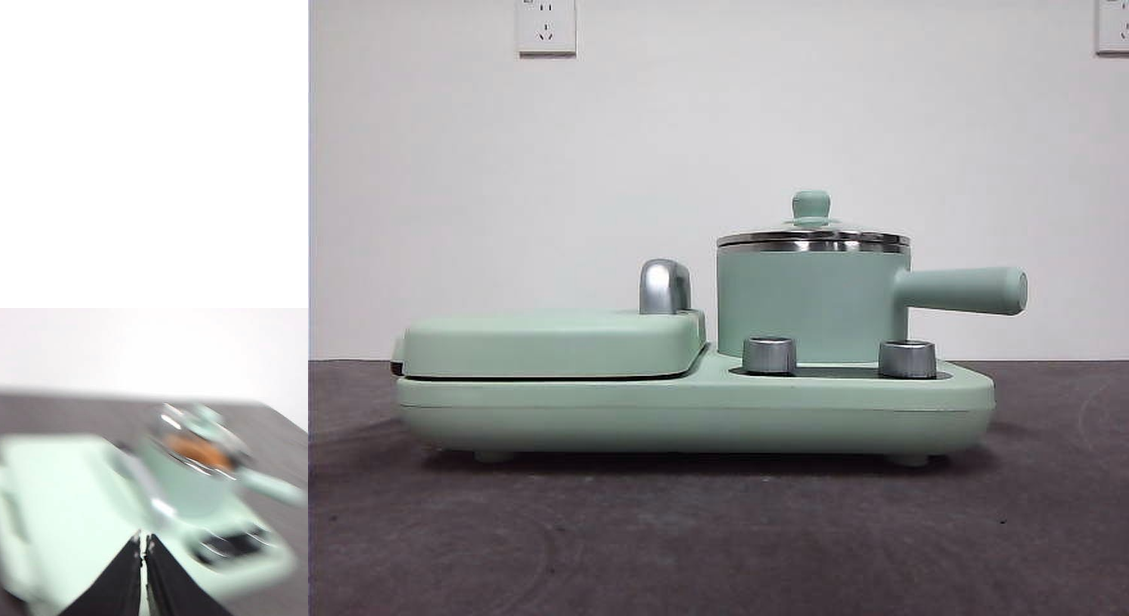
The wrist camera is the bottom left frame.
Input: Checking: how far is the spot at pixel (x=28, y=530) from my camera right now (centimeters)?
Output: 34.6
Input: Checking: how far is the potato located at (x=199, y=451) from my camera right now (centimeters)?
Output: 48.2
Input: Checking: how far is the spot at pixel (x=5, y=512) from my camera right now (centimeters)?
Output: 37.2
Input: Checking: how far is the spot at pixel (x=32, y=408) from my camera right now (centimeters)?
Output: 68.9
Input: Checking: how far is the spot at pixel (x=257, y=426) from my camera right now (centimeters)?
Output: 95.4
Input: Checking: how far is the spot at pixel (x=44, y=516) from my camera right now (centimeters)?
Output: 36.3
